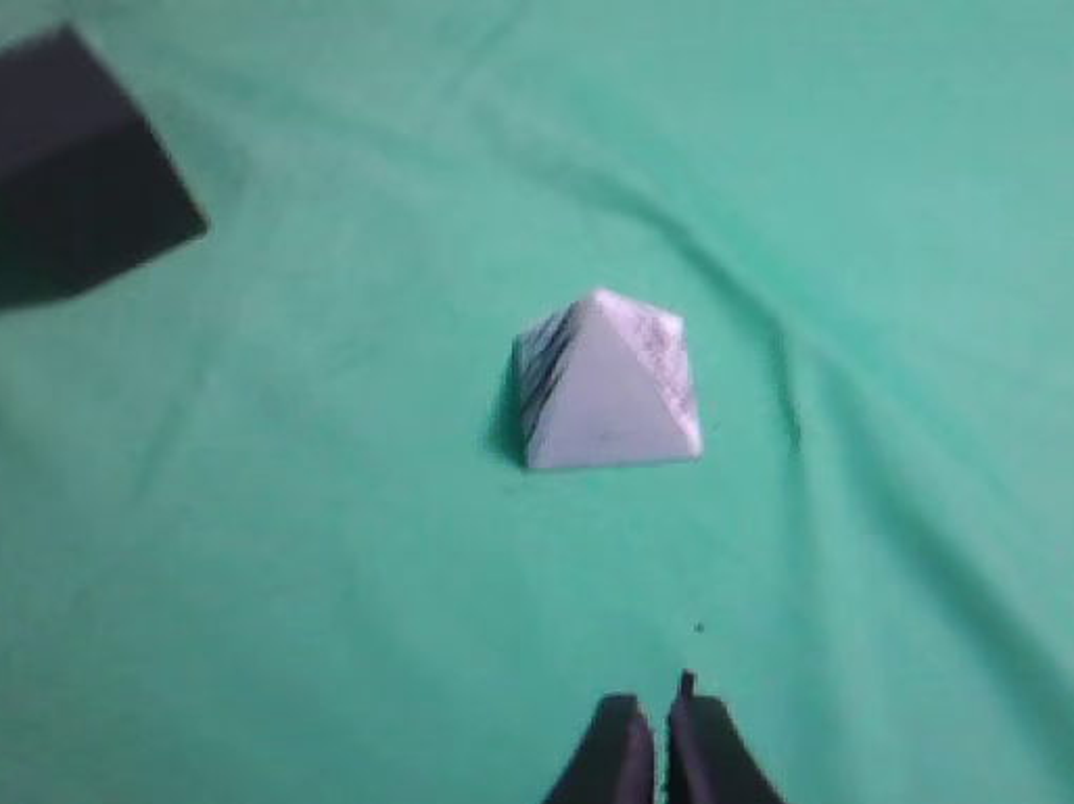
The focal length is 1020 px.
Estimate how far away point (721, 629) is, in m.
0.316
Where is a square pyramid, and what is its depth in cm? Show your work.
Pixel: (604, 366)
Edge pixels: (599, 291), (614, 464)
Apparent size = √((614 - 599)² + (464 - 291)²) = 174 px
Real size ≈ 5.9 cm
Depth = focal length × real size / apparent size = 1020 × 5.9 / 174 = 34.6 cm
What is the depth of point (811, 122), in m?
0.429
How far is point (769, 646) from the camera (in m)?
0.314
